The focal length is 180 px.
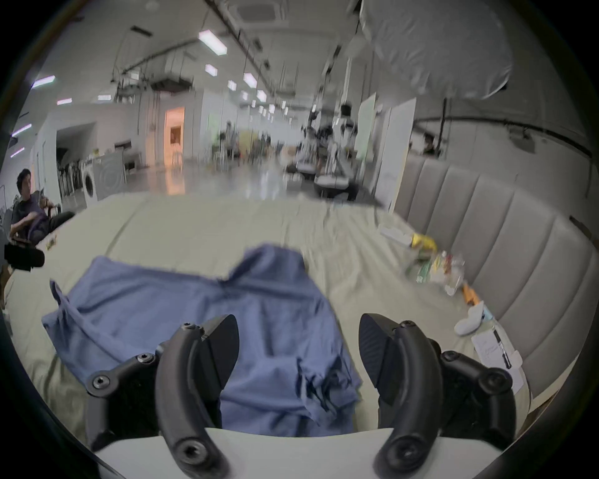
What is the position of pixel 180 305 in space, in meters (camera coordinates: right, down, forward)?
(-0.221, 0.121, 0.265)

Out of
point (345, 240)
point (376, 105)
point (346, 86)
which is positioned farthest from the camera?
point (346, 86)

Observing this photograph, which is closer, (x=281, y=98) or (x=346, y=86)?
(x=346, y=86)

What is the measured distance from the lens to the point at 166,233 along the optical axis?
1.518 feet

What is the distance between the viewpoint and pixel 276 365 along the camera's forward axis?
0.208 m

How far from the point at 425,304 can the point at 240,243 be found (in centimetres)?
50.1

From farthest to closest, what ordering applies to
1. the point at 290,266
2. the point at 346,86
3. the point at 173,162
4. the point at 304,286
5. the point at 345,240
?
the point at 173,162 → the point at 346,86 → the point at 345,240 → the point at 290,266 → the point at 304,286

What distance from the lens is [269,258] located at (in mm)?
384

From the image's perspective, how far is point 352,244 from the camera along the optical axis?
1.775 ft

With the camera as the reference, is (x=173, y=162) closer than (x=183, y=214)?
No

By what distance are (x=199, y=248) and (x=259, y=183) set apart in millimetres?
3268

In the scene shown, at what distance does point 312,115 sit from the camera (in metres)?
3.243

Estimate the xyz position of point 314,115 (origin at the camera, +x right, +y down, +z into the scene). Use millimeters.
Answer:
(321, -2715, 3237)

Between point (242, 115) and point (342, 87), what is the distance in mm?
3923

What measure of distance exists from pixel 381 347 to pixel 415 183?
868 millimetres

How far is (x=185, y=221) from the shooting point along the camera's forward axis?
1.799 feet

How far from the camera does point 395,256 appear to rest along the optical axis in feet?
1.621

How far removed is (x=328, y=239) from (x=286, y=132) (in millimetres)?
6647

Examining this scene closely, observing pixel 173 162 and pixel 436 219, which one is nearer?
pixel 436 219

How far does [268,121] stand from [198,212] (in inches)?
259.73

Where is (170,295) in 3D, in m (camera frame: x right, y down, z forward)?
(-0.254, 0.108, 0.276)

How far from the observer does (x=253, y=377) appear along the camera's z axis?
0.190m

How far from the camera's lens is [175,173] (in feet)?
13.182
